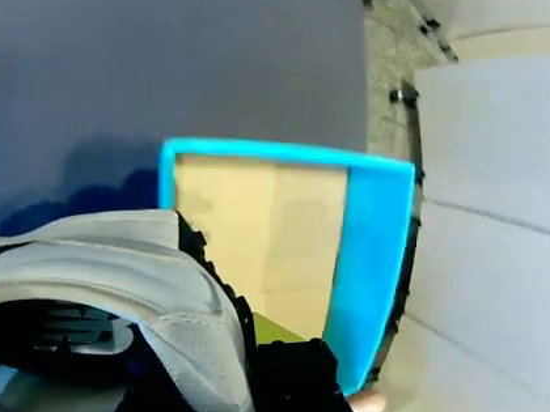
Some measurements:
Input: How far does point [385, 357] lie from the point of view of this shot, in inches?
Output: Looks like 74.3 inches.
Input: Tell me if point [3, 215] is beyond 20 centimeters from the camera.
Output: Yes.
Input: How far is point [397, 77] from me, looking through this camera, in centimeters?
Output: The depth is 152.2 centimeters.
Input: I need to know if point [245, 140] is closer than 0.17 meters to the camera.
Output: No.
